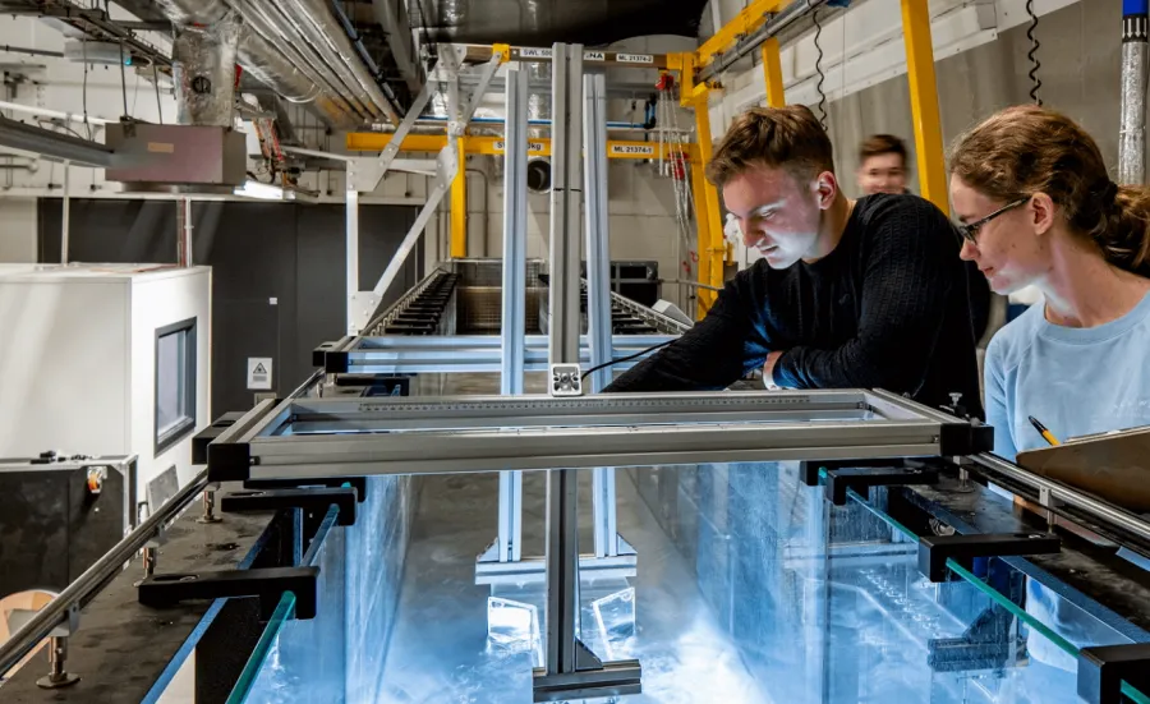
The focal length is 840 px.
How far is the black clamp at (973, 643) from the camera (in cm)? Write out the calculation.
Opposite edges: (928, 665), (1014, 617)
Physical span ≈ 9.4 cm
Apparent span = √((1014 - 928)² + (665 - 617)²) = 98 px
Distance from the camera = focal length × physical span / apparent span = 840 × 9.4 / 98 = 80.6 cm
